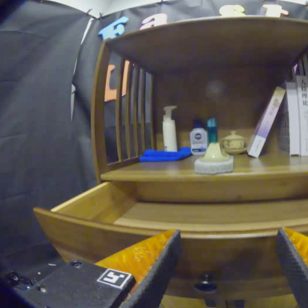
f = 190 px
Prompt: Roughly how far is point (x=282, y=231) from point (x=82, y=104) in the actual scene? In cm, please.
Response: I get 139.3 centimetres.

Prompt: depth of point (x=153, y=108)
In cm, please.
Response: About 72.0 centimetres from the camera.

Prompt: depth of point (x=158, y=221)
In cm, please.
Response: Roughly 40.1 centimetres from the viewpoint.

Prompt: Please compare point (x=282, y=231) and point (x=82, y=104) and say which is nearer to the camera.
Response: Closer: point (x=282, y=231)

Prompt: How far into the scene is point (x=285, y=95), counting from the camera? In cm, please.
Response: It's roughly 40.9 centimetres from the lens.

